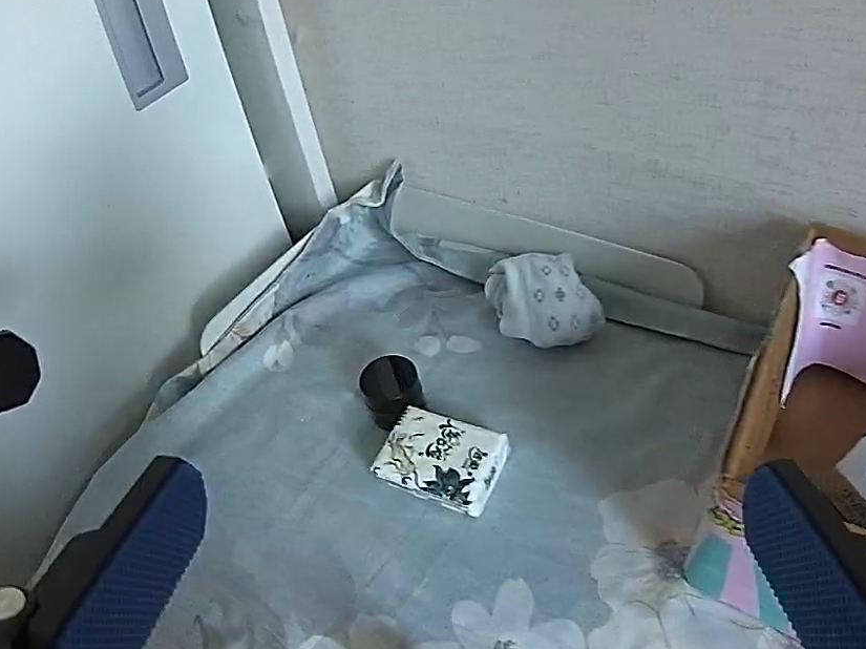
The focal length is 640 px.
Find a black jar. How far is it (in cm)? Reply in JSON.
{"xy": [392, 384], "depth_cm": 34.9}
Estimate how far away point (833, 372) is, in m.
0.321
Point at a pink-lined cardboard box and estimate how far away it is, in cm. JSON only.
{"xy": [757, 406], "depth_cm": 23.1}
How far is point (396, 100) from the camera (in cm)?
42.3
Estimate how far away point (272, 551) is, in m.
0.306
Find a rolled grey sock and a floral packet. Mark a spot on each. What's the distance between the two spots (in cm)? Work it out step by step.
Rolled grey sock: at (544, 298), depth ≈ 37.1 cm
Floral packet: at (442, 461), depth ≈ 31.5 cm
Gap across the image ≈ 9.9 cm
Depth gap = 37.1 - 31.5 = 5.6 cm
Total distance = sqrt(gap across the image^2 + depth gap^2) = sqrt(9.9^2 + 5.6^2) = 11.4 cm
